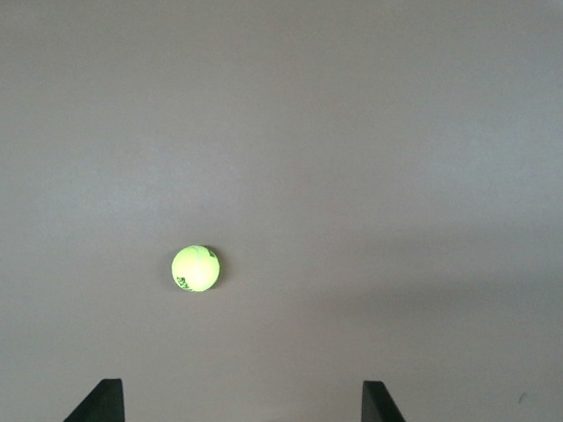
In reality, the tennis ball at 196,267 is 6.7 cm wide.
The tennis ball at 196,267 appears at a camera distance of 57.3 cm.
